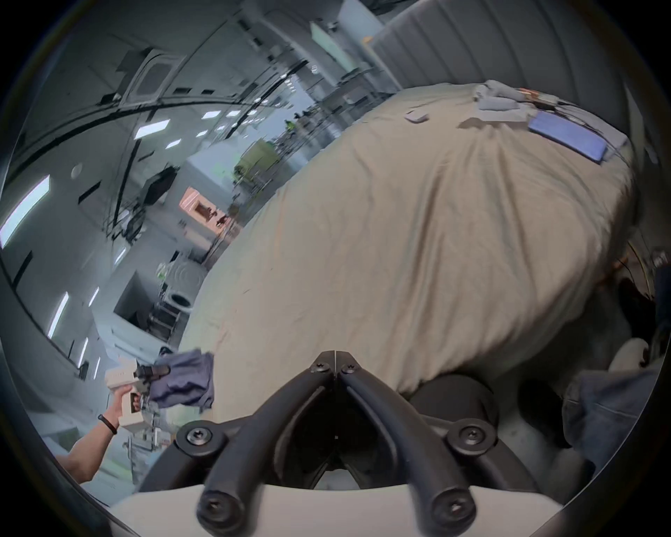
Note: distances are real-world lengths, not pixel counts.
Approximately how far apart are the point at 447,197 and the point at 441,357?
0.21 m

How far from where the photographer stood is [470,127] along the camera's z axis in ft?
0.91

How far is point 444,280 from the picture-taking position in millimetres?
193

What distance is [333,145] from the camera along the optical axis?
2.728ft

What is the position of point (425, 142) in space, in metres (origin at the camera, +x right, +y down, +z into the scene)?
(0.197, -0.279, 0.351)

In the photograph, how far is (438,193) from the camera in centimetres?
25.9

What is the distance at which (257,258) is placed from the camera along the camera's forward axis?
625mm

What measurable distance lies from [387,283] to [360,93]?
19.871 ft

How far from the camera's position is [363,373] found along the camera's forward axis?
83 millimetres

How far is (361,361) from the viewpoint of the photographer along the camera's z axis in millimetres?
208

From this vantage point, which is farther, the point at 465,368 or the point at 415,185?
the point at 415,185

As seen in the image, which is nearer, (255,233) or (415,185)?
(415,185)

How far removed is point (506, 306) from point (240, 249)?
0.98 meters

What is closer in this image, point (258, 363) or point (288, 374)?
point (288, 374)

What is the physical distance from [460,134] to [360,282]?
36.0 centimetres

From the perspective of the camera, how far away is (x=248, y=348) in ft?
1.23

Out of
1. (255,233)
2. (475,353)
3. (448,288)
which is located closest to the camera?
(475,353)

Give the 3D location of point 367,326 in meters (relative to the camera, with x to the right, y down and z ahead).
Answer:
(0.038, 0.068, 0.229)

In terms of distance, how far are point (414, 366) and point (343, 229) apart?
0.28 m

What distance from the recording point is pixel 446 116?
1.147 feet

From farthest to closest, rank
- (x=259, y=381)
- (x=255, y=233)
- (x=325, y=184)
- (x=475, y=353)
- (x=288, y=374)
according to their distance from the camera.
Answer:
(x=255, y=233) → (x=325, y=184) → (x=259, y=381) → (x=288, y=374) → (x=475, y=353)

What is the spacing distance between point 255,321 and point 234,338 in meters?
0.10

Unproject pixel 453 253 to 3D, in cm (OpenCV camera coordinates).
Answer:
(13.3, -1.8, 20.0)
